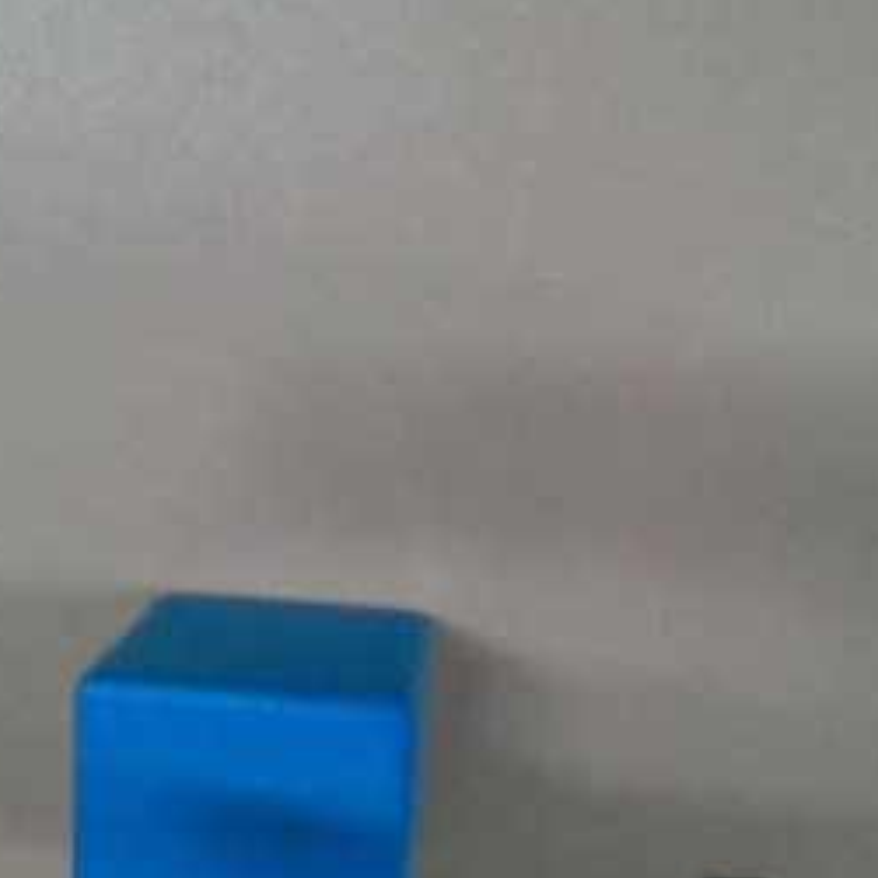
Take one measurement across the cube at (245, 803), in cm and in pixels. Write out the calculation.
True size ≈ 5.1 cm
Edges: (72, 790), (414, 817)
Apparent size = √((414 - 72)² + (817 - 790)²) = 343 px
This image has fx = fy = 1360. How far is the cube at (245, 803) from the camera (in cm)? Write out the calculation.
Distance from the camera = focal length × true size / apparent size = 1360 × 5.1 / 343 = 20.2 cm
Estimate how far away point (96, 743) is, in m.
0.202
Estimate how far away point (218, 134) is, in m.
0.233
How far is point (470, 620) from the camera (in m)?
0.243
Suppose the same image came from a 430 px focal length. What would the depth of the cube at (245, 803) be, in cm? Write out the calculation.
Distance from the camera = focal length × true size / apparent size = 430 × 5.1 / 343 = 6.4 cm
